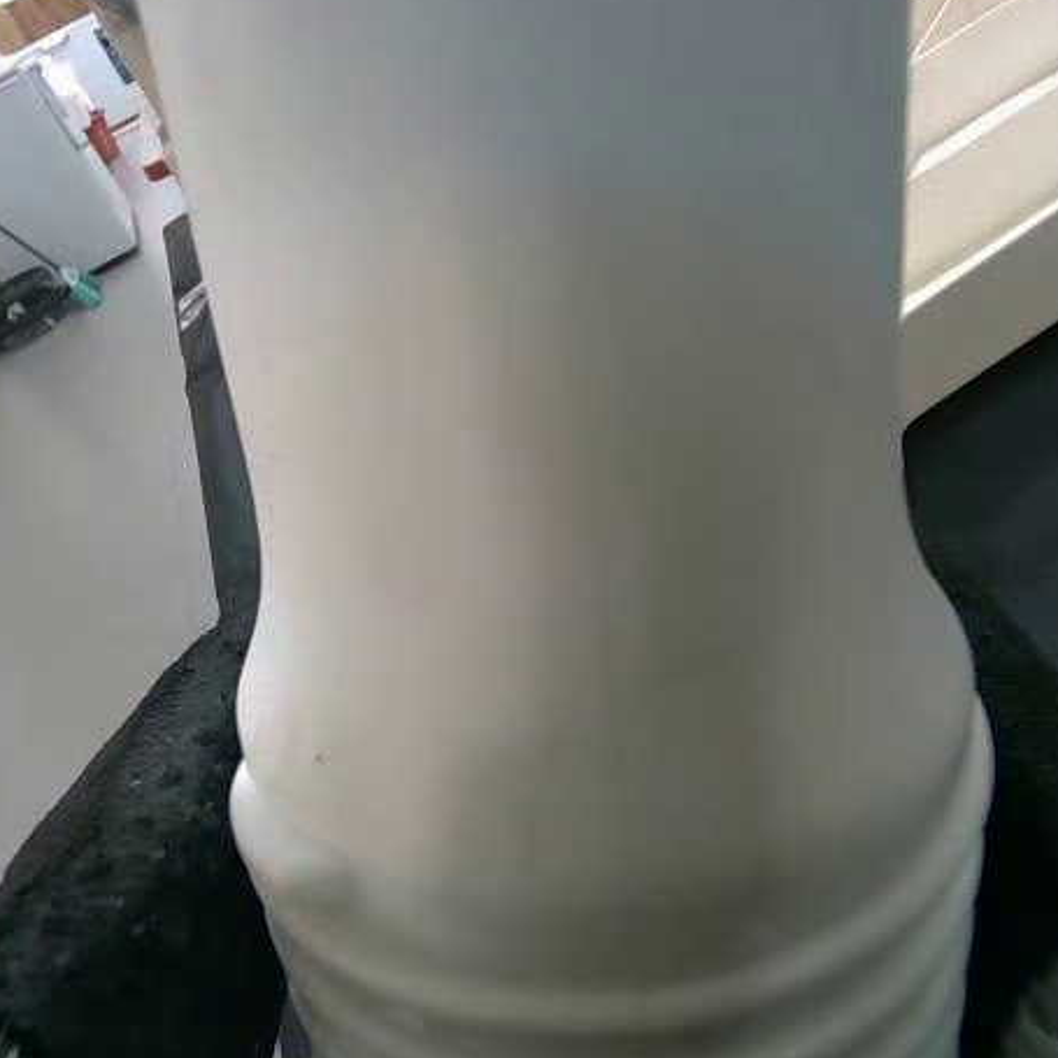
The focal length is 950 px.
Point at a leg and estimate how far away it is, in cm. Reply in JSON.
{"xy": [591, 449], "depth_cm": 5.9}
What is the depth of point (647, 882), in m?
0.055
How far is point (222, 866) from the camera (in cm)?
6.0
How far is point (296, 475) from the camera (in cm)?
6.3
